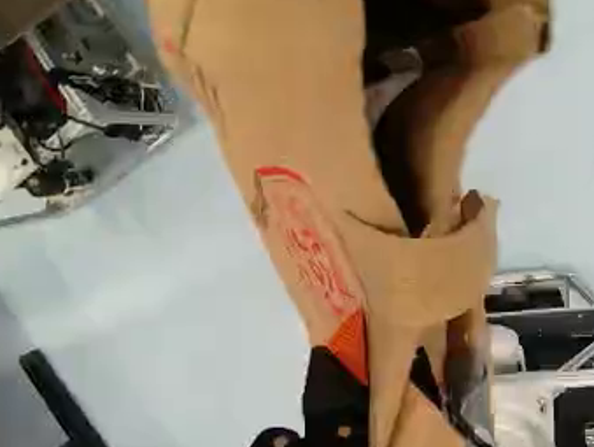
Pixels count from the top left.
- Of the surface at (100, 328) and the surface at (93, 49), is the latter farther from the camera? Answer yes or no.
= No.
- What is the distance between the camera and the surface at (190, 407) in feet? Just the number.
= 4.9
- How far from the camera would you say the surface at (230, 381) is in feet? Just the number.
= 4.6
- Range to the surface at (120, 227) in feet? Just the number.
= 4.6
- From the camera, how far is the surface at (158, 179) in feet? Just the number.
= 4.4
